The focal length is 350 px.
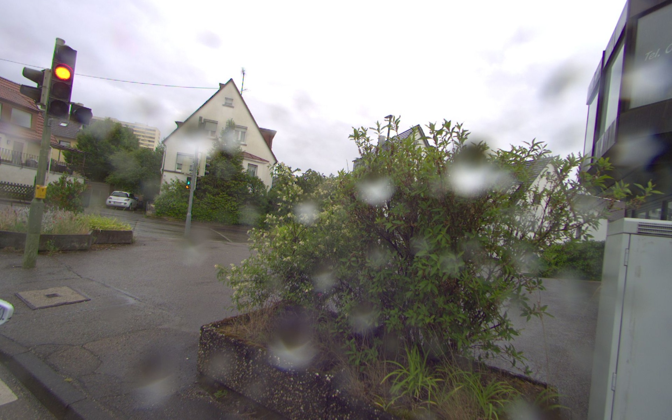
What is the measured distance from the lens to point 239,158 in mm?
25111

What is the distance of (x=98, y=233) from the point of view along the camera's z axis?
315 inches

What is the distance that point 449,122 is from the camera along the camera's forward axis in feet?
6.96

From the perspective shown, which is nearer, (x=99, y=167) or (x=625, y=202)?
(x=625, y=202)

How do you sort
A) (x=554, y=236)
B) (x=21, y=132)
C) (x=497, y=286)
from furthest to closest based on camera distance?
(x=21, y=132), (x=497, y=286), (x=554, y=236)

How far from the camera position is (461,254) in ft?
6.85

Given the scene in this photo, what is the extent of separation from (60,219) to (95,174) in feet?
121

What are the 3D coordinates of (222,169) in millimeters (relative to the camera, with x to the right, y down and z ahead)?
(-8157, -3405, 24438)

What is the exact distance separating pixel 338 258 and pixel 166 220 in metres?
23.2

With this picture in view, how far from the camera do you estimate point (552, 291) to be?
1.97 meters

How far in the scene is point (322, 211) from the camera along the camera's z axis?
310cm

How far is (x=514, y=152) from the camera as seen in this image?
7.99ft

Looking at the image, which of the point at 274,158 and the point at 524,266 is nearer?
the point at 524,266

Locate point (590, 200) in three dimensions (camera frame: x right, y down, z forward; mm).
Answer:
(1553, -110, 2117)

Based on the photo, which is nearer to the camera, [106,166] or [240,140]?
[240,140]

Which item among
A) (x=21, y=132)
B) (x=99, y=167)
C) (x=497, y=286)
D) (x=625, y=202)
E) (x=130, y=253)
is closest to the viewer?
(x=625, y=202)

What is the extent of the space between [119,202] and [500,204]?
31.7 metres

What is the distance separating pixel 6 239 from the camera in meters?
6.32

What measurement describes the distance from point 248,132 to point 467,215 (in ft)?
90.7

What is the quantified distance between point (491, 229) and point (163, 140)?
3493 centimetres

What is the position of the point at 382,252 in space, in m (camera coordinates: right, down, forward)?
(0.35, 0.26, 2.75)

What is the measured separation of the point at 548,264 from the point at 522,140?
0.94 metres

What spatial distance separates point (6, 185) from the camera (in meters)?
21.0
